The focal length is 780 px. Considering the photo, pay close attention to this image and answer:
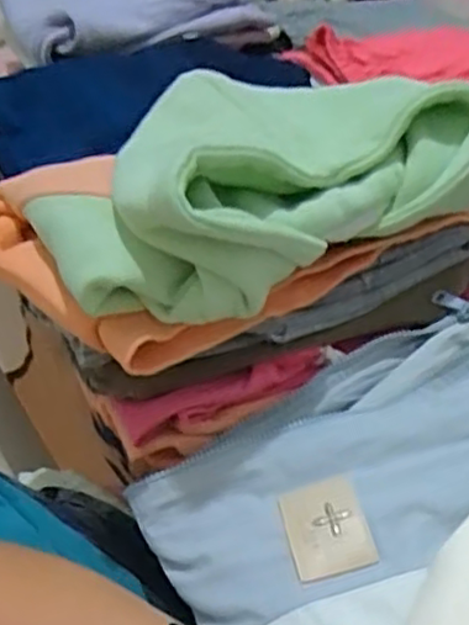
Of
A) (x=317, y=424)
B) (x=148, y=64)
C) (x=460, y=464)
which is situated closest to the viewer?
(x=460, y=464)

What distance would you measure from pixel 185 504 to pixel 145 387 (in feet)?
0.288

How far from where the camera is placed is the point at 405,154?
1.696ft

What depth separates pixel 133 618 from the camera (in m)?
0.314

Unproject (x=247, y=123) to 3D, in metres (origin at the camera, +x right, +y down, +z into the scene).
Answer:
(0.010, -0.123, 0.529)

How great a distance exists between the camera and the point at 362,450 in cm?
46.9

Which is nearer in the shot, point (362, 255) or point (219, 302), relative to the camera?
point (219, 302)

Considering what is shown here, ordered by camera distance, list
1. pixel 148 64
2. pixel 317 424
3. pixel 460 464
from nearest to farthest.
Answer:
1. pixel 460 464
2. pixel 317 424
3. pixel 148 64

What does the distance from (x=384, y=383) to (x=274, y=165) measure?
0.160m

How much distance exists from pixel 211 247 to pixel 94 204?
92 millimetres

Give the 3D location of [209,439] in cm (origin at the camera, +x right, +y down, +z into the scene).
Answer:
(-1.6, 8.4, 50.8)

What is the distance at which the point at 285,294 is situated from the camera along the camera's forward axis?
1.662 feet

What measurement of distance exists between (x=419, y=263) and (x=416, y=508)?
0.626 feet

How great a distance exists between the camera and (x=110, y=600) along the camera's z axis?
324 mm

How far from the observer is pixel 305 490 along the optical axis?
1.503 ft

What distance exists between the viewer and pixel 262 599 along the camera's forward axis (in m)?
0.407

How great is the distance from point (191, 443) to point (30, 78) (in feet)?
1.353

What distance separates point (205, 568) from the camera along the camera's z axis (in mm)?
435

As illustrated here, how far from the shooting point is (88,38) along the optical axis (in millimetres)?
845

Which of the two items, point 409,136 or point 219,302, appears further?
point 409,136

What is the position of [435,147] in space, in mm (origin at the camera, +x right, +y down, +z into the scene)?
(135, -110, 523)

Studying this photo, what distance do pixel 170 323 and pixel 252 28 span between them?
0.561 metres

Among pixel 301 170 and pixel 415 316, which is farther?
pixel 415 316
